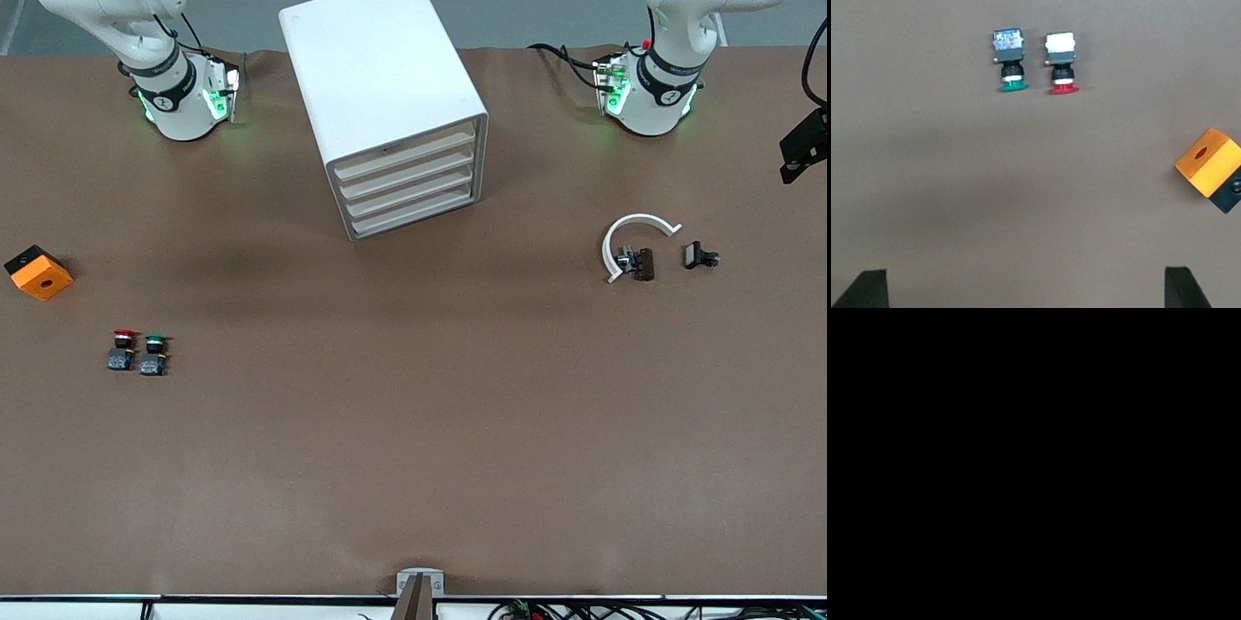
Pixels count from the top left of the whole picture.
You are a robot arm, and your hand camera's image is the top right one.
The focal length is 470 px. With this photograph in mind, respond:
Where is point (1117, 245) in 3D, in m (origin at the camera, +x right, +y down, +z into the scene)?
(0.116, 0.127, 0.676)

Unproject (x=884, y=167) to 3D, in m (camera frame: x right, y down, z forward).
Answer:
(-0.207, 0.017, 0.664)

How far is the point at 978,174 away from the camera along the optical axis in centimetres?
66.0

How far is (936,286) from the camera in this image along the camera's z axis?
703 millimetres

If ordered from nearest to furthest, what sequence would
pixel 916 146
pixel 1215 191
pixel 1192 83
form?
pixel 1215 191 → pixel 1192 83 → pixel 916 146

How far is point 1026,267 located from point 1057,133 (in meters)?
0.199

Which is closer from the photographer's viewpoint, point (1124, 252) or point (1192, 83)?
point (1192, 83)

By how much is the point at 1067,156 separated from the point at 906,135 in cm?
22.1

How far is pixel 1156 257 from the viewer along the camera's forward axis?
678mm

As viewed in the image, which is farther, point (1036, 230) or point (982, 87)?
point (1036, 230)

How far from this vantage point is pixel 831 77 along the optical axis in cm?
63.8

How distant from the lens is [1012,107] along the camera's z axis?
63.5 centimetres

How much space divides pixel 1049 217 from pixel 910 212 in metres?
0.194

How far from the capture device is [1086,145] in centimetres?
64.3

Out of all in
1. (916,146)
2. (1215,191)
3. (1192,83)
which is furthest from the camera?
(916,146)

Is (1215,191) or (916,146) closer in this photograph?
(1215,191)

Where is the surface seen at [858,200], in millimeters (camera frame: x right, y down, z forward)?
(-247, 63, 677)

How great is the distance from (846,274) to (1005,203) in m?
0.253

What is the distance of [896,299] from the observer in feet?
2.329

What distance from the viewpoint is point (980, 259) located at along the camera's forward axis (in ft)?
2.265

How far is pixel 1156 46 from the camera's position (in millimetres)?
605

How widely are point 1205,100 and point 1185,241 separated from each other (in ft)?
0.662

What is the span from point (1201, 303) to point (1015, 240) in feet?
1.860
